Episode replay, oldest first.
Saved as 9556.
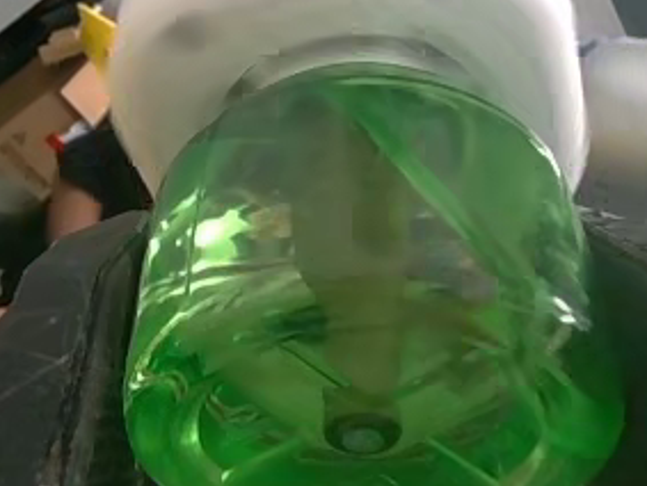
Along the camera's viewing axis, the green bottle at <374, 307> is 0.072 m out.
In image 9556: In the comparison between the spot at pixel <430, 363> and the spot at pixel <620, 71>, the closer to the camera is the spot at pixel <430, 363>.
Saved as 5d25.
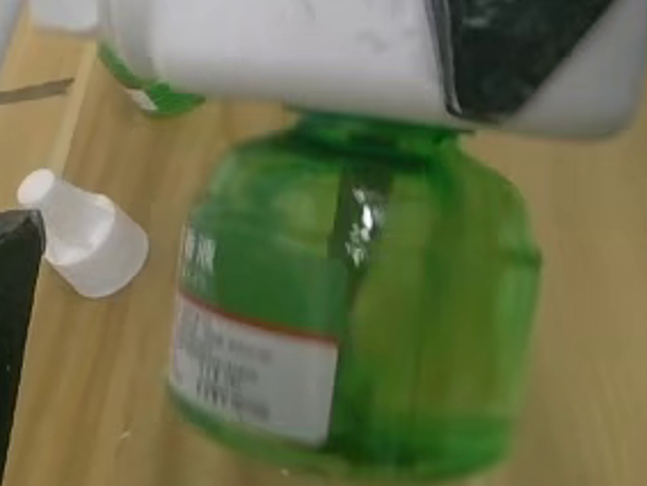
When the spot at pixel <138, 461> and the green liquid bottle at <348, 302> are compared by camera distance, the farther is the spot at pixel <138, 461>.
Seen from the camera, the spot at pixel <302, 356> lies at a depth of 0.096 m.
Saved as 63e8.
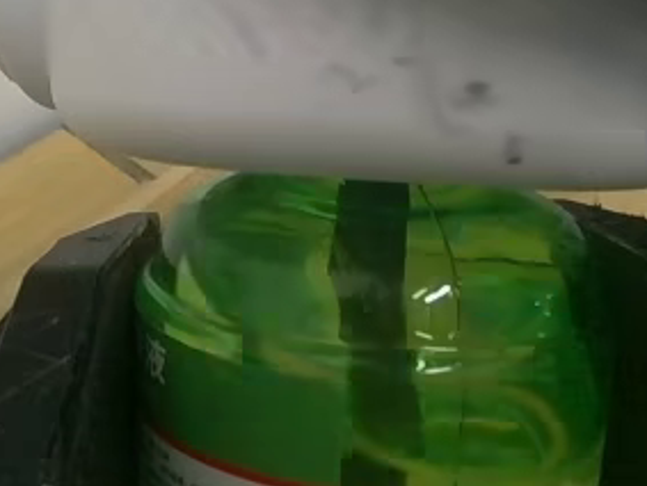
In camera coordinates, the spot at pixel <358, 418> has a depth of 0.068 m.
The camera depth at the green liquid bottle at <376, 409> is 0.068 m.
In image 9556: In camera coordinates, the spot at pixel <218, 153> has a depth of 0.087 m.
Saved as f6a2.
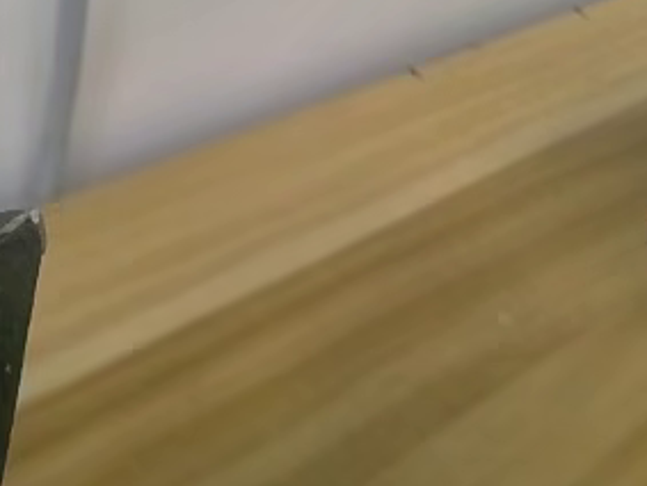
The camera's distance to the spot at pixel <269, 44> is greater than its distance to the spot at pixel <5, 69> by 0.060 m.
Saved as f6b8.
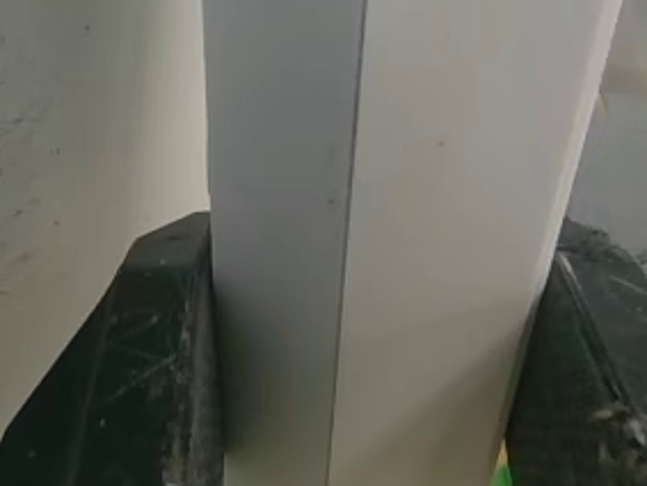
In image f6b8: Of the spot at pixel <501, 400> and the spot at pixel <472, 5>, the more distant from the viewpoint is the spot at pixel <501, 400>.
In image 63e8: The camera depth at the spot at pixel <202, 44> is 0.054 m.
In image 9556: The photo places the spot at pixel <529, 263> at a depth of 0.076 m.
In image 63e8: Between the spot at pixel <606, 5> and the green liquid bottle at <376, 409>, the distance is 0.033 m.
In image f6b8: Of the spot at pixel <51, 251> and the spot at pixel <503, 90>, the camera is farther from the spot at pixel <51, 251>.
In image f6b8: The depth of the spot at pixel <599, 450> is 0.066 m.
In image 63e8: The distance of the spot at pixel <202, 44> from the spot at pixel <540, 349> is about 0.036 m.
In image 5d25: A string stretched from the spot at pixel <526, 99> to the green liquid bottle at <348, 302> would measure 0.028 m.
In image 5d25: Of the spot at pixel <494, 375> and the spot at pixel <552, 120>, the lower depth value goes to the spot at pixel <552, 120>.
